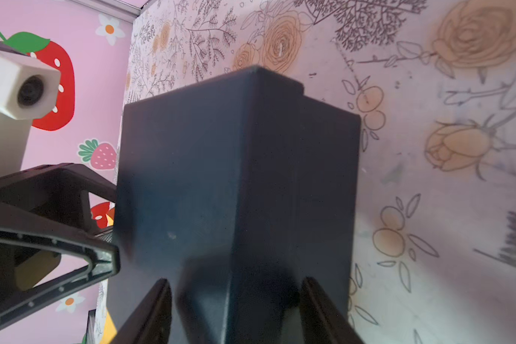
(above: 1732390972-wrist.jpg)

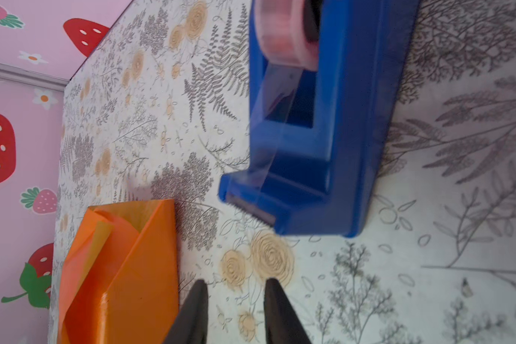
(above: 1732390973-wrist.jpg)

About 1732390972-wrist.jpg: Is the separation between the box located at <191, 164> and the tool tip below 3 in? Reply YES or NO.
YES
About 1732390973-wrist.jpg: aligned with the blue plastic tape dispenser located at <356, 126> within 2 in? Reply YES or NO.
NO
